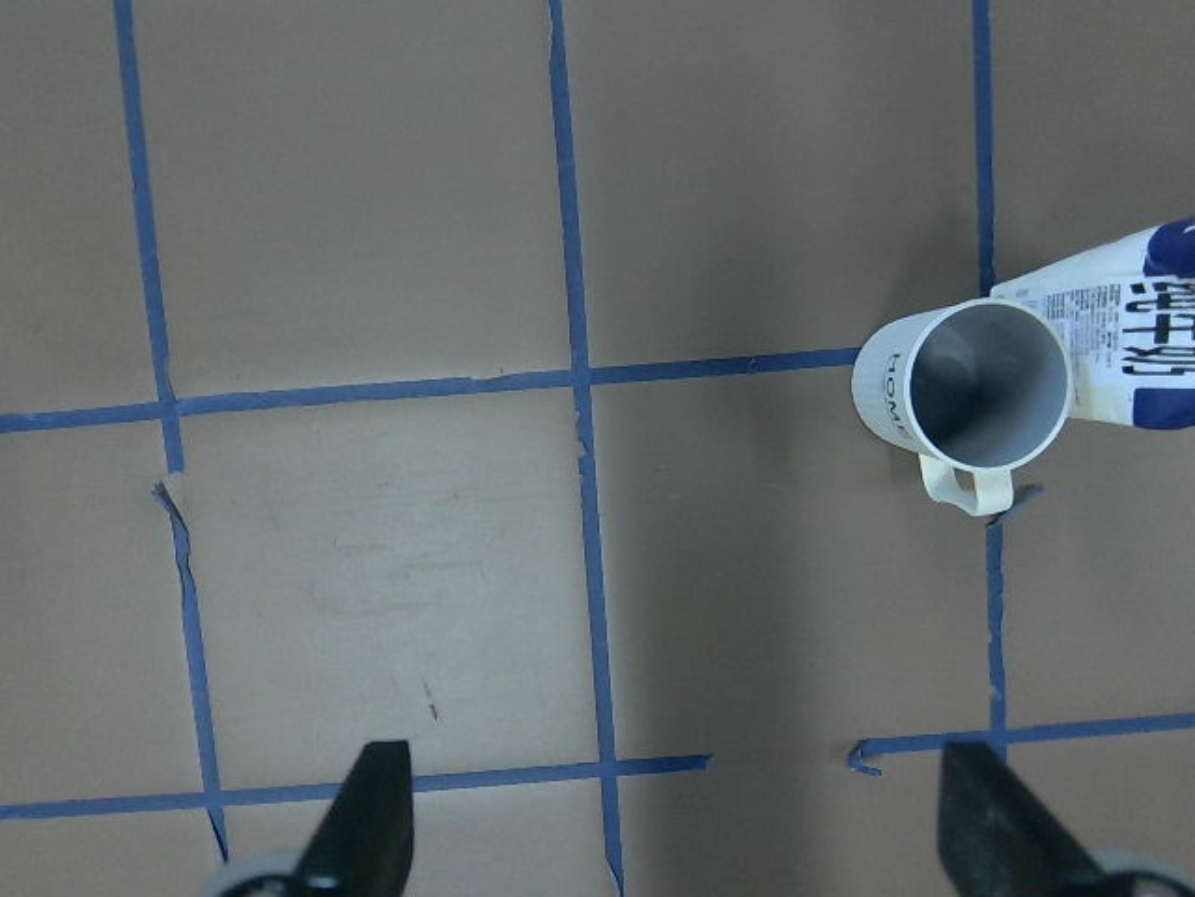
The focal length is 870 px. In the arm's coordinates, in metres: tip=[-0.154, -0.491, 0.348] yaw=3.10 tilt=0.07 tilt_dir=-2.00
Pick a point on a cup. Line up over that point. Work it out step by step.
Cup: pixel (964, 384)
Where the gripper would land: (613, 520)
Error right in the picture ≈ 0.205 m
Error up in the picture ≈ 0.076 m
Picture right, in the arm's axes = (cos(yaw), sin(yaw)) = (cos(3.10), sin(3.10)) = (-0.999, 0.042)
Picture up, in the arm's axes = (-sin(yaw), cos(yaw)) = (-0.042, -0.999)
Move = error right × picture right + error up × picture up = 0.205 × (-0.999, 0.042) + 0.076 × (-0.042, -0.999) = (-0.208, -0.067) m
Target = tip + move = (-0.154, -0.491) + (-0.208, -0.067) = (-0.362, -0.558) m
Distance to move = √((-0.208)² + (-0.067)²) = 0.219 m
Lined up before the move (within 0.02 m)? 0.219 ≥ 0.02, so no
